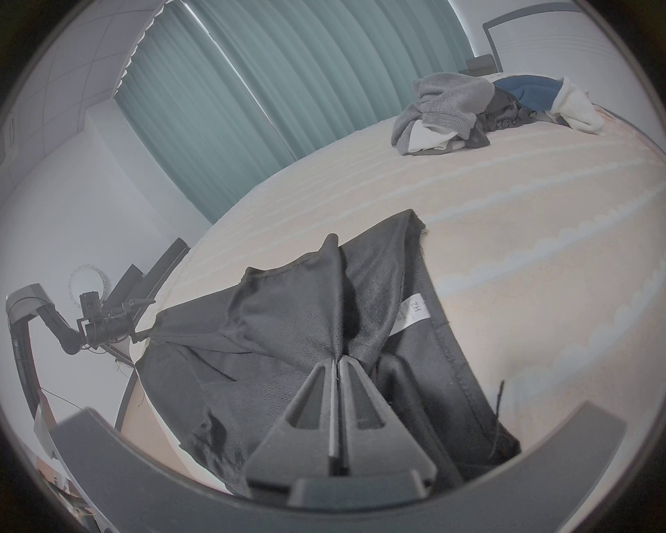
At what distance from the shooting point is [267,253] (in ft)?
0.927

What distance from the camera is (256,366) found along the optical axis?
5.04 inches

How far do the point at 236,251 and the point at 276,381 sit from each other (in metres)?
0.345

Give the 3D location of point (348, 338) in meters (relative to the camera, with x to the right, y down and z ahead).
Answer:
(0.009, 0.043, 0.104)

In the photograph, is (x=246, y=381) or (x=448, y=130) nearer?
(x=246, y=381)

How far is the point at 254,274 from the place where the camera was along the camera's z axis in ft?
0.703

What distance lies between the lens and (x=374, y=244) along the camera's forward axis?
138 mm

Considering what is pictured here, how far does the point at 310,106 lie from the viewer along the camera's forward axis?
1104 millimetres

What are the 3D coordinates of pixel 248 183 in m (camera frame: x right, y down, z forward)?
(-0.886, -0.891, 1.699)

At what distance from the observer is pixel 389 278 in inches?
4.47

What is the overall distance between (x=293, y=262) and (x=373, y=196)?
0.146 m

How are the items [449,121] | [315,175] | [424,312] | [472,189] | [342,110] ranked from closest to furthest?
[424,312] → [472,189] → [449,121] → [315,175] → [342,110]

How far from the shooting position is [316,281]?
0.484 feet

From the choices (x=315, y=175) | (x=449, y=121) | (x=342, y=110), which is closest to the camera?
(x=449, y=121)

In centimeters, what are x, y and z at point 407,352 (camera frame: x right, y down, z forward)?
(4.1, 4.7, 8.9)

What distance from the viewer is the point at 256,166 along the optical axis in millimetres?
1551

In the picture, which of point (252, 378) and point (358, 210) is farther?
point (358, 210)

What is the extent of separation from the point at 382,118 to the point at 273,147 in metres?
0.964

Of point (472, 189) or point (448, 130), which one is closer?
point (472, 189)

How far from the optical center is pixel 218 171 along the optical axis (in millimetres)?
1617

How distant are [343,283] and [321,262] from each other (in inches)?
1.42

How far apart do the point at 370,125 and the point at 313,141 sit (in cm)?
48.7

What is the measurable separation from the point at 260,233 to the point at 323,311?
0.315m
